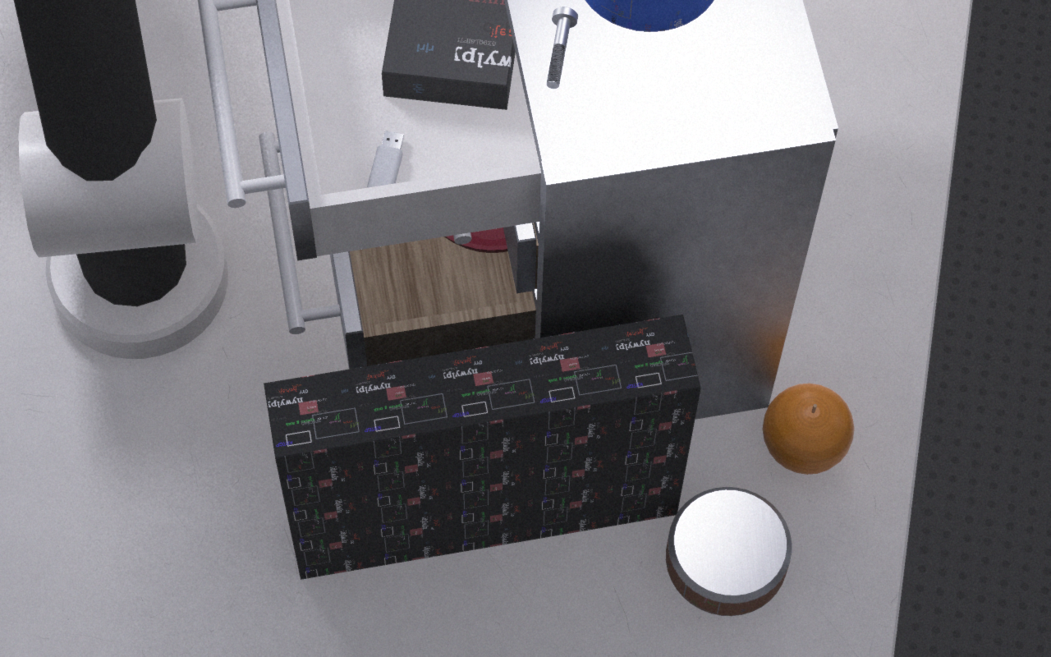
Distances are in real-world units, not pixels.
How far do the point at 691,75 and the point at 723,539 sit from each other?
37.8 cm

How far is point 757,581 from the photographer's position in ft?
5.318

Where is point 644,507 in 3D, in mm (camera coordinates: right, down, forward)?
(83, 124, 1654)

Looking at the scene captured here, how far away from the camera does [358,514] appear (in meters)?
1.567

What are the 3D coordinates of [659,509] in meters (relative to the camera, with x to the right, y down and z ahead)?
(0.094, 0.126, 1.662)

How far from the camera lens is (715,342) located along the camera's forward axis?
1.600 metres

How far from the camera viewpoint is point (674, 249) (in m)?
1.465

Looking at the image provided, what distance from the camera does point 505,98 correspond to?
147.4 cm

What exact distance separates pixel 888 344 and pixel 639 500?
237 mm

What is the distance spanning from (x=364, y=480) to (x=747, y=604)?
0.290 metres

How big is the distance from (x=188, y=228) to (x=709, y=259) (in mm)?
357

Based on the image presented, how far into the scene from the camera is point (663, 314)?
1.546 metres

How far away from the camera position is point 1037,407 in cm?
260.8

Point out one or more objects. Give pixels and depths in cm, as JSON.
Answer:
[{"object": "can", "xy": [728, 551], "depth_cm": 163.0}, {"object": "USB stick", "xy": [387, 160], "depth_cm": 145.9}]

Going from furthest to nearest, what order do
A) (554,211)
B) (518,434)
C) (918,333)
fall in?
(918,333) > (518,434) > (554,211)

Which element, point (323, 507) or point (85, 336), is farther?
point (85, 336)

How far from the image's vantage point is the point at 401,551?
164.1 centimetres
